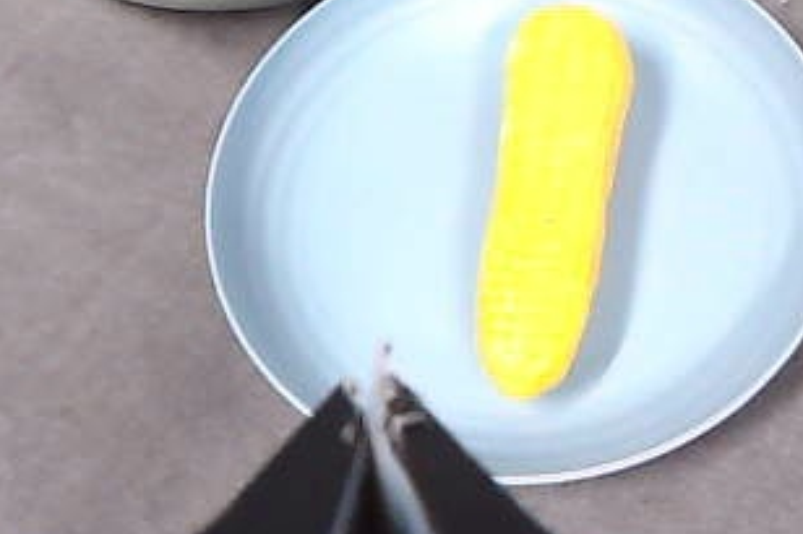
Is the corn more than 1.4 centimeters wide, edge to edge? yes
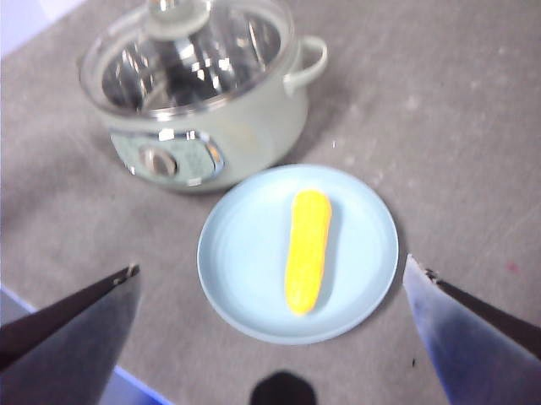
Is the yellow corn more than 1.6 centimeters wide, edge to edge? yes
